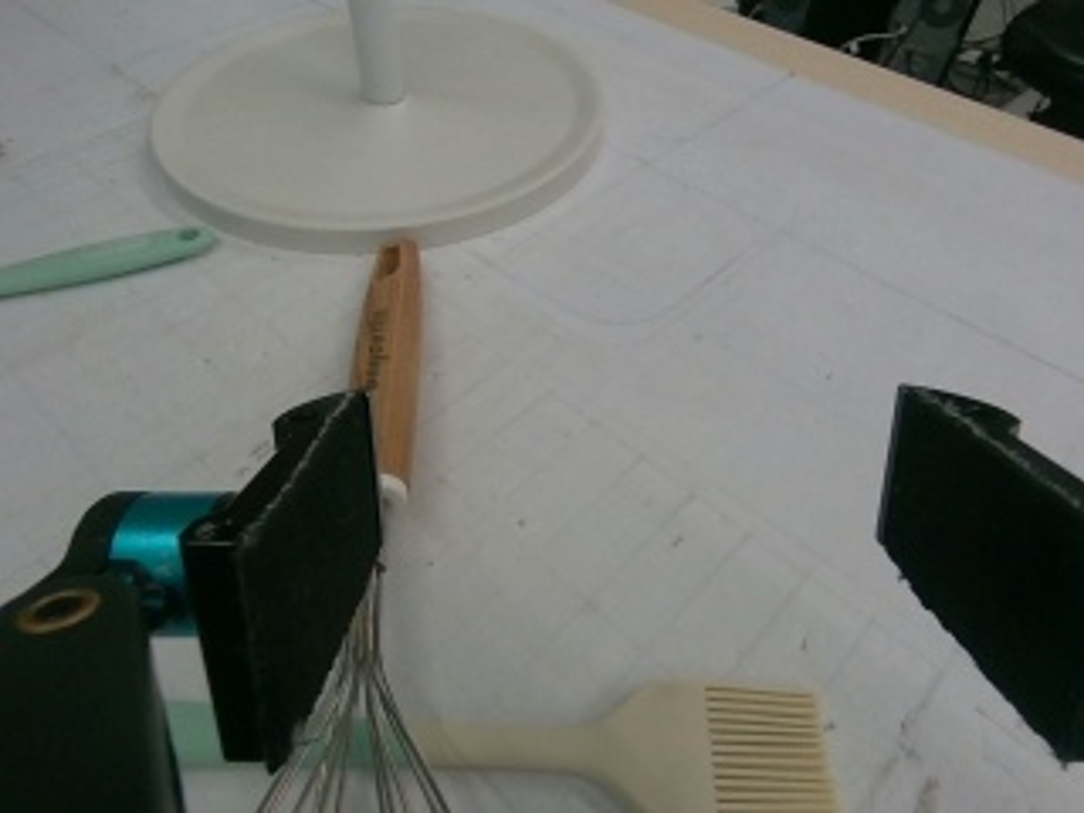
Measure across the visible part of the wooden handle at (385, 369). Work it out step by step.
True size ≈ 2.0 cm
Endpoints: (353, 368), (417, 371)
Size in the image = sqrt((417 - 353)^2 + (371 - 368)^2) = 64 px
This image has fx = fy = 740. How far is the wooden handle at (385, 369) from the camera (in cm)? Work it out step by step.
Depth = focal length * true size / size in the image = 740 * 2.0 / 64 = 23.1 cm
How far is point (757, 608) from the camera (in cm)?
19.7
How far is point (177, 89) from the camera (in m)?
0.347
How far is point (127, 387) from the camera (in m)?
0.241
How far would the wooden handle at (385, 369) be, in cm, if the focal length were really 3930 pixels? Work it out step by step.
Depth = focal length * true size / size in the image = 3930 * 2.0 / 64 = 122.8 cm
